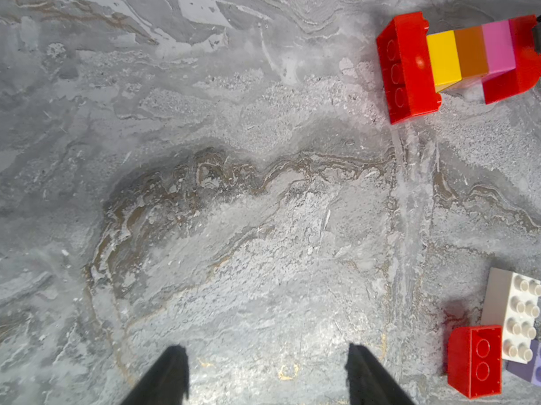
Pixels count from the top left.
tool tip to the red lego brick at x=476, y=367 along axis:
81mm
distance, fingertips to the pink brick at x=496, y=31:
247mm
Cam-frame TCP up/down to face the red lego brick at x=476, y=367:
Down
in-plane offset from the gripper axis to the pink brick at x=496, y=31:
Right 158mm and up 91mm
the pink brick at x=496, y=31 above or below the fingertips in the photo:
Above
